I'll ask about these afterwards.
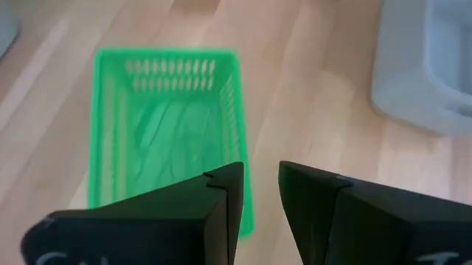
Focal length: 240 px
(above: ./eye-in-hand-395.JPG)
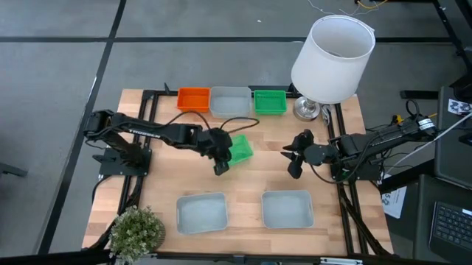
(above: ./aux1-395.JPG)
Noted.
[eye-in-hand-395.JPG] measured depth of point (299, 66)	0.293 metres.
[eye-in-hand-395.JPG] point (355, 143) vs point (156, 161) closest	Point (156, 161).
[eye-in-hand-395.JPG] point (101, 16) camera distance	0.265 metres.
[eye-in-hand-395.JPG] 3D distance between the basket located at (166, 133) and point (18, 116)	0.134 metres.
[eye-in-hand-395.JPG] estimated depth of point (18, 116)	0.219 metres.
